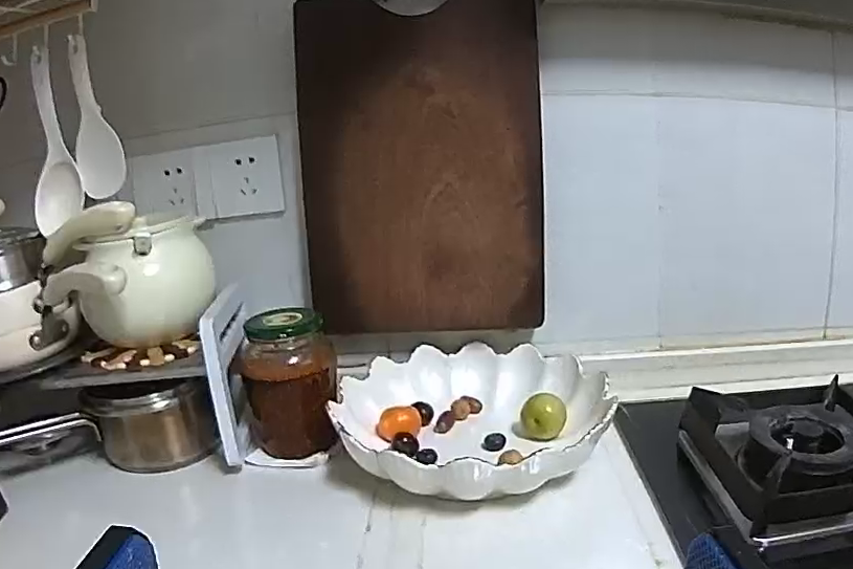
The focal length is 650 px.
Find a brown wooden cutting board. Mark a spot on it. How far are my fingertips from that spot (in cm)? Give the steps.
Where the fingertips would meet: pixel (419, 514), depth ≈ 13.1 cm
Brown wooden cutting board: pixel (419, 110), depth ≈ 66.8 cm
Forward = object depth - fingertip depth = 66.8 - 13.1 = 53.7 cm
Right of the fingertips ≈ -0.1 cm
Down from the fingertips ≈ -29.1 cm
Straight-line distance = sqrt(forward^2 + right^2 + down^2) = sqrt(53.7^2 + (-0.1)^2 + (-29.1)^2) = 61.1 cm
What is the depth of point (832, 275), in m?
0.73
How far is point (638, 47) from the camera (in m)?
0.66
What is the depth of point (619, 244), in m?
0.74
